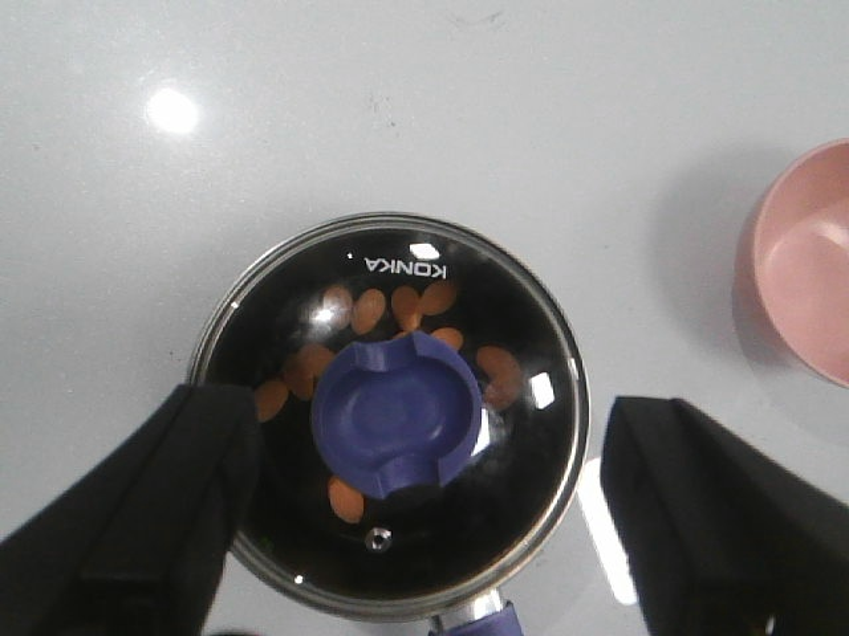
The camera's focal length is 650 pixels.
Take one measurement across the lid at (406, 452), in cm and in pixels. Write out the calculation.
Actual size ≈ 16.6 cm
Opposite edges: (347, 217), (445, 604)
Apparent size = √((445 - 347)² + (604 - 217)²) = 399 px
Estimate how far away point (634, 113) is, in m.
0.388
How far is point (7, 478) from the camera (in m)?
0.341
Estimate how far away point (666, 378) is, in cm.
36.9
